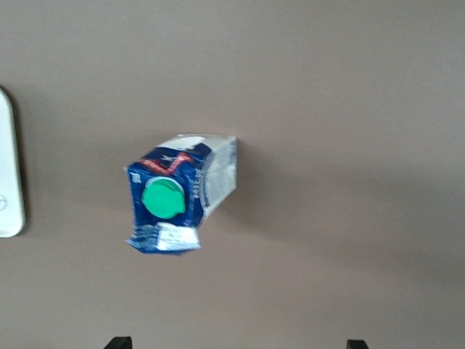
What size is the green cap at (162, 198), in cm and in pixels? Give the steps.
Real size ~ 3.3 cm
Edges: (160, 178), (165, 218)
Apparent size = sqrt((165 - 160)**2 + (218 - 178)**2) = 40 px
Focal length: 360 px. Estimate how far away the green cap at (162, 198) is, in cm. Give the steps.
Distance from the camera = focal length * real size / apparent size = 360 * 3.3 / 40 = 29.7 cm
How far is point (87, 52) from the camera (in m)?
0.444
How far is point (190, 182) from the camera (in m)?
0.303
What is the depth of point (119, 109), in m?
0.467
